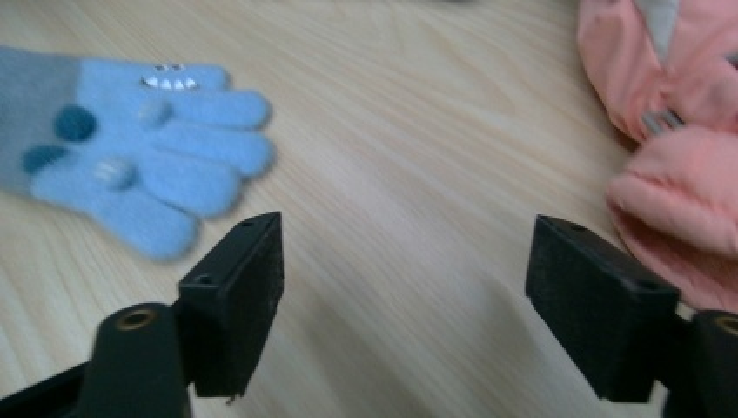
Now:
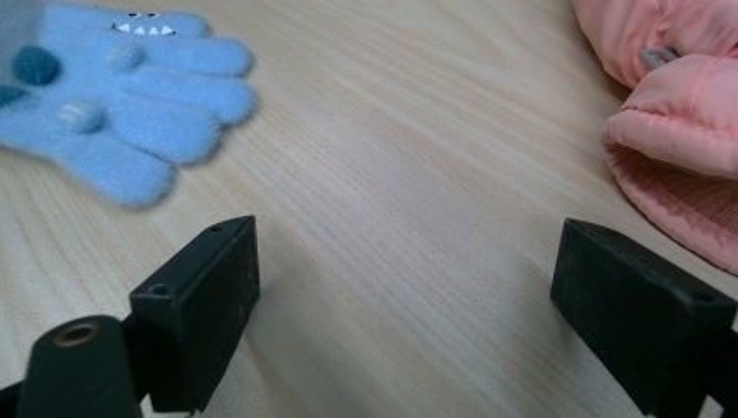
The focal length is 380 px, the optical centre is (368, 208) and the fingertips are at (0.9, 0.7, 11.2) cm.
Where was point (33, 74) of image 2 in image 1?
[72, 132]
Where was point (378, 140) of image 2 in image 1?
[390, 192]
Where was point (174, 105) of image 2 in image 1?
[199, 160]
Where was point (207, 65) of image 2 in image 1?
[229, 119]
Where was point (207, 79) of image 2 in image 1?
[229, 133]
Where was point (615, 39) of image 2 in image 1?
[620, 94]
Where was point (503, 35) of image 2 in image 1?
[512, 82]
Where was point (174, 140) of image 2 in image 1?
[199, 195]
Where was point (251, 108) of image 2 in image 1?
[270, 161]
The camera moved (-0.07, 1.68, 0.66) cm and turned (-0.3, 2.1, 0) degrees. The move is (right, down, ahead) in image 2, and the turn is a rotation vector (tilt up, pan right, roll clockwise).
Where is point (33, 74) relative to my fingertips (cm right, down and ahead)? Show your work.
Match in image 1: (72, 132)
Lens distortion: small
Corrected for the turn = (72, 132) rotated by (0.3, -2.1, 0) degrees = (49, 128)
Disparity in y = 128 - 74 = 54 px
Pixels from centre = 128 - 208 = -80 px
Depth = (focal length * move down - pixels from centre * move ahead) / disparity = (380 * 1.68 - (-80) * 0.66) / 54 = (638.4 - (-52.8)) / 54 = 691.2 / 54 = 12.8 cm
Right of the camera = (x - centre x) * depth / focal length = (33 - 368) * 12.8 / 380 = -11.3 cm
Down from the camera = (y - centre y) * depth / focal length = (74 - 208) * 12.8 / 380 = -4.5 cm
From the fingertips = (right, down, depth) - fingertips = (-11.3, -4.5, 12.8) - (0.9, 0.7, 11.2) = (-12.2, -5.2, 1.6) cm
Between the fingers? no
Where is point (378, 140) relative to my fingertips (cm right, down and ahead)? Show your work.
Match in image 1: (390, 192)
Lens distortion: small
Corrected for the turn = (390, 192) rotated by (0.3, -2.1, 0) degrees = (376, 190)
Disparity in y = 190 - 140 = 50 px
Pixels from centre = 190 - 208 = -18 px
Depth = (focal length * move down - pixels from centre * move ahead) / disparity = (380 * 1.68 - (-18) * 0.66) / 50 = (638.4 - (-11.88)) / 50 = 650.28 / 50 = 13.0 cm
Right of the camera = (x - centre x) * depth / focal length = (378 - 368) * 13.0 / 380 = 0.3 cm
Down from the camera = (y - centre y) * depth / focal length = (140 - 208) * 13.0 / 380 = -2.3 cm
From the fingertips = (right, down, depth) - fingertips = (0.3, -2.3, 13.0) - (0.9, 0.7, 11.2) = (-0.6, -3.0, 1.8) cm
Between the fingers? no
